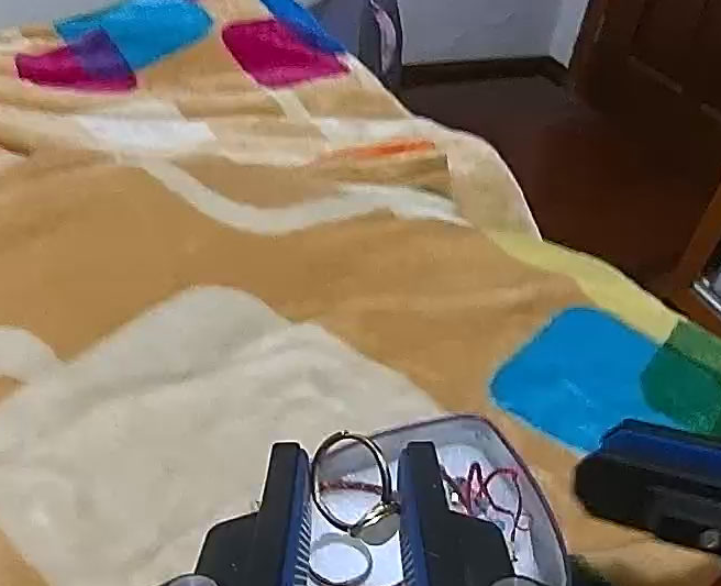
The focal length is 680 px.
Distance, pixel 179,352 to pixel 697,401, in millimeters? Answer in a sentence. The segment joining pixel 179,352 and pixel 697,401 has a length of 252 mm.
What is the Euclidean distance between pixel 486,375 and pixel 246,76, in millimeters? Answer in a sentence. Measured in 3D, the distance from pixel 486,375 to pixel 246,76 is 465 mm.
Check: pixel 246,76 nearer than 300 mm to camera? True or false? False.
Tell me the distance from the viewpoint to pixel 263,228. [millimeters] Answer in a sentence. In this image, the depth of pixel 263,228 is roughly 350 mm.
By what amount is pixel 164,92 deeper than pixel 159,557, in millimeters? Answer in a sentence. From the camera, pixel 164,92 is more distant than pixel 159,557 by 414 mm.
